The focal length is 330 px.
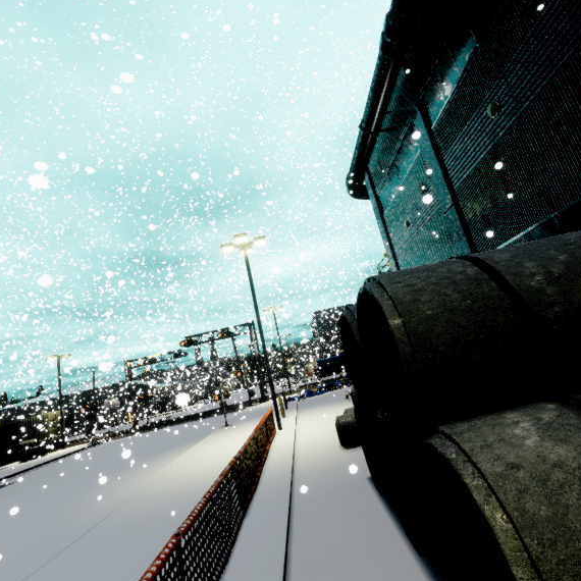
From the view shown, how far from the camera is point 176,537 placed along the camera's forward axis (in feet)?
12.4

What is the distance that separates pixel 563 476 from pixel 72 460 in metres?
32.5

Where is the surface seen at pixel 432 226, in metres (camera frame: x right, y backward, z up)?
(6.69, -15.09, 2.99)

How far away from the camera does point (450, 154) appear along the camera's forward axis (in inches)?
493

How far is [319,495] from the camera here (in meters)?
7.19

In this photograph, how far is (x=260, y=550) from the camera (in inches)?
205

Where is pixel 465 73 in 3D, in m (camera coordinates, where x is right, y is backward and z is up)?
(5.86, -10.72, 7.25)

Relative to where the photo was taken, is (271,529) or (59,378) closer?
(271,529)

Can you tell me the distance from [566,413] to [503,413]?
47 cm

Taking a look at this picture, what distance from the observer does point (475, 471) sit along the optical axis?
2.43m

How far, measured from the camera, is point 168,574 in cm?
348

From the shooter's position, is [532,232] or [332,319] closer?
[532,232]

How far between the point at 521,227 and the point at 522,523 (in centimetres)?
1005

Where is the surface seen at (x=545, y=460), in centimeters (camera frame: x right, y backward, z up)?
(188, -233, -124)

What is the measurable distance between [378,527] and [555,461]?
13.2 feet

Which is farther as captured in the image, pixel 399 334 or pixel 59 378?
pixel 59 378

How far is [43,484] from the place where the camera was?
17961mm

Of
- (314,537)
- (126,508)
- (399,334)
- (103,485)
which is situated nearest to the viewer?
(399,334)

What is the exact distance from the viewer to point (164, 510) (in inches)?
325

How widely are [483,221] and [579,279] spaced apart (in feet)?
30.2

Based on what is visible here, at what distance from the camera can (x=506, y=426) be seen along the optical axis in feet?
8.88

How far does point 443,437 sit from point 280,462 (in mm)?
8351

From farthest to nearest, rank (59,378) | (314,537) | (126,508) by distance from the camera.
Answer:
(59,378)
(126,508)
(314,537)
